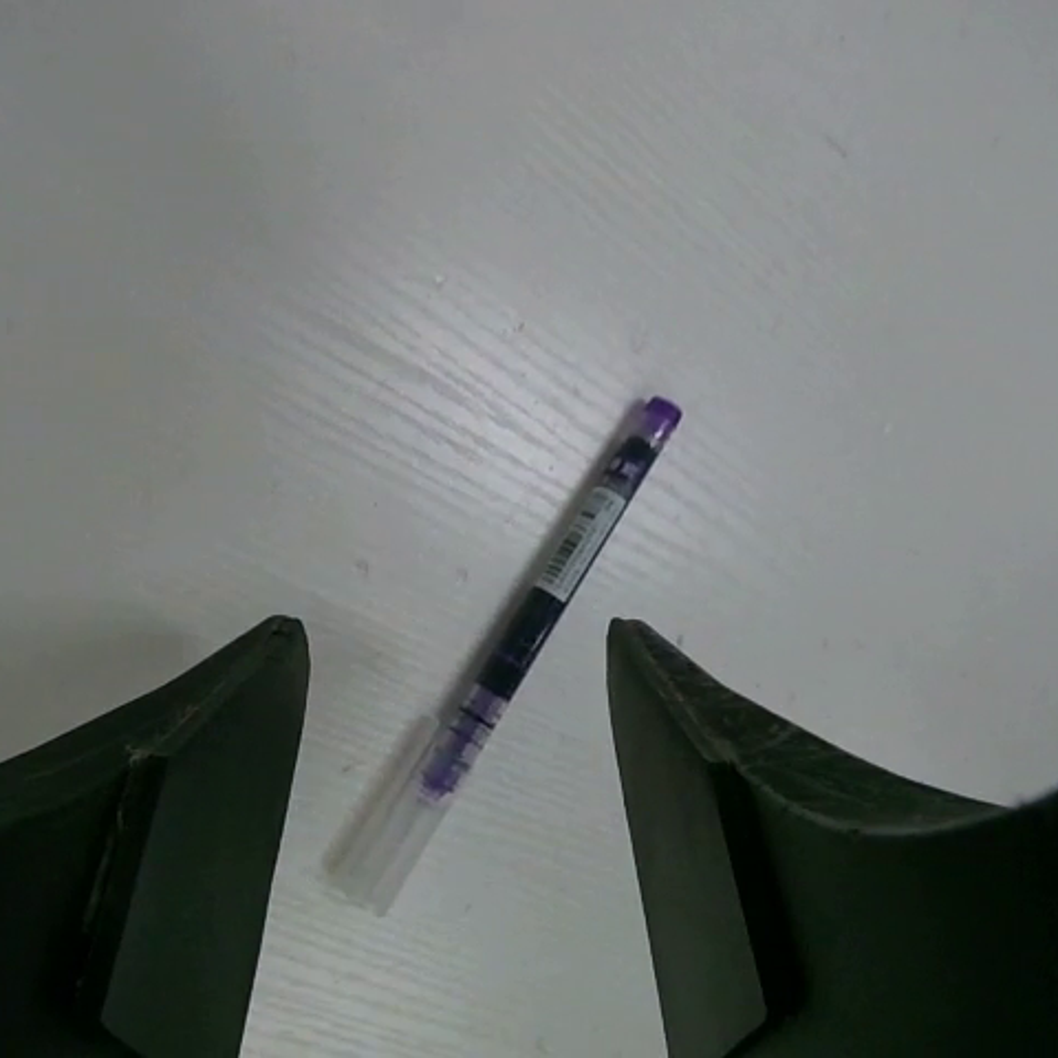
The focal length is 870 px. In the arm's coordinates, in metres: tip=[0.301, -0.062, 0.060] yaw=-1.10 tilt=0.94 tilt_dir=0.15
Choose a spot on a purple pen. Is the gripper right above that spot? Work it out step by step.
Purple pen: pixel (373, 869)
Where the gripper would land: (376, 611)
Error right in the image ~ 0.000 m
Error up in the image ~ -0.059 m
Image right, in the arm's axes = (cos(yaw), sin(yaw)) = (cos(-1.10), sin(-1.10)) = (0.454, -0.891)
Image up, in the arm's axes = (-sin(yaw), cos(yaw)) = (0.891, 0.454)
Move = error right * image right + error up * image up = 0.000 * (0.454, -0.891) + (-0.059) * (0.891, 0.454) = (-0.053, -0.027) m
Goal = tip + move = (0.301, -0.062) + (-0.053, -0.027) = (0.248, -0.089) m
Distance to move = sqrt((-0.053)**2 + (-0.027)**2) = 0.059 m
Lined up (within 0.02 m)? 0.059 >= 0.02, so no
